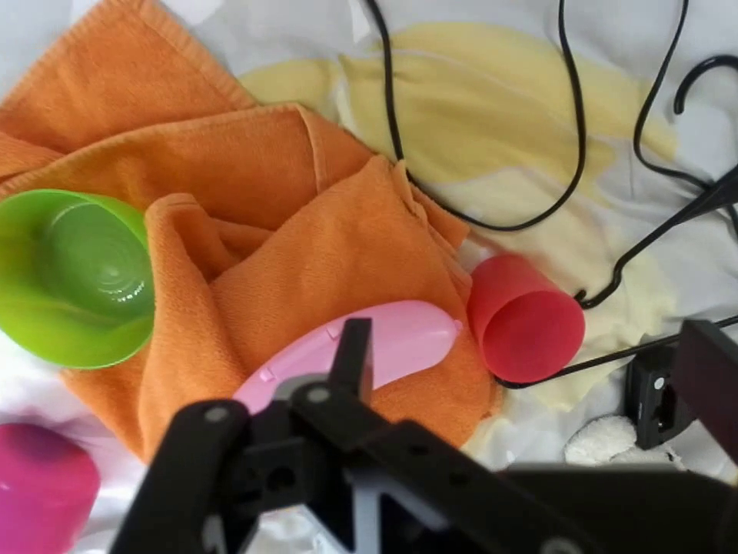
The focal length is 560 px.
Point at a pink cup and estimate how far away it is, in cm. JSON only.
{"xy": [526, 316], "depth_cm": 39.4}
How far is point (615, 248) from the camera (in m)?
0.45
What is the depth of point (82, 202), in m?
0.37
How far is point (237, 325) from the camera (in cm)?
36.3
